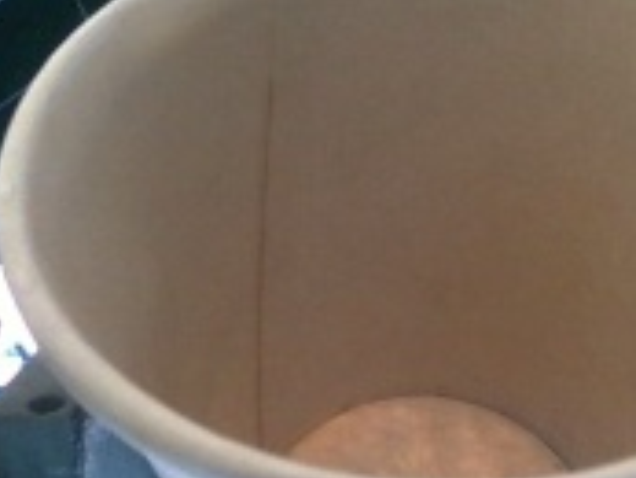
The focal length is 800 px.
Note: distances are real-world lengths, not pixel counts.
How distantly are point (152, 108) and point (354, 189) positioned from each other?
0.108 feet

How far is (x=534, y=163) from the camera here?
0.10 metres

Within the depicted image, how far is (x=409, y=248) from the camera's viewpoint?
4.53 inches

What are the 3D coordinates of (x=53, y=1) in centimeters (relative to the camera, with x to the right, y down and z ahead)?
(-65.8, -59.1, 202.6)

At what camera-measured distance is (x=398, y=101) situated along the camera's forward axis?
0.322 feet

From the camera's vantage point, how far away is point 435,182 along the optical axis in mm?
107

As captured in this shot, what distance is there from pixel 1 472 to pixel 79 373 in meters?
0.02

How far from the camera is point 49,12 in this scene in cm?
203.1

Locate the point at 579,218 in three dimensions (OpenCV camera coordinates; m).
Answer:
(0.032, -0.002, 0.098)

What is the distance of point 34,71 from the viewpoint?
2069 millimetres

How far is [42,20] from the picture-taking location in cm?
203.3

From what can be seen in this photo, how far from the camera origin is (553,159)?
0.315 feet

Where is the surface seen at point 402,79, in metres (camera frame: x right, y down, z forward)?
(0.010, -0.019, 0.096)

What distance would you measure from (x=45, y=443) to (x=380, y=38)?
57 millimetres

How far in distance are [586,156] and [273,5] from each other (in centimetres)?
4.0

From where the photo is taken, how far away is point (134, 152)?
82 mm
